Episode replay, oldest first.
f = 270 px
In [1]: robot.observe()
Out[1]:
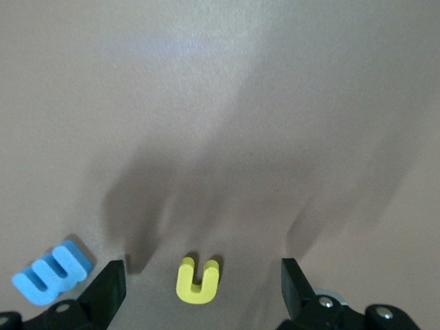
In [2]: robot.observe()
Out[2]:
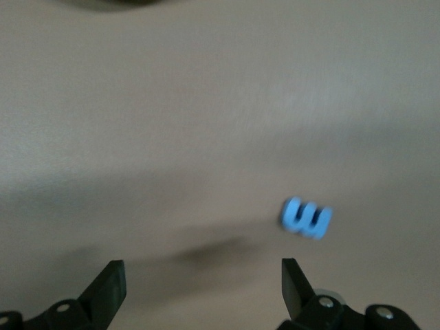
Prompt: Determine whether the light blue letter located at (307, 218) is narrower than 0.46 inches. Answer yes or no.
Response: No

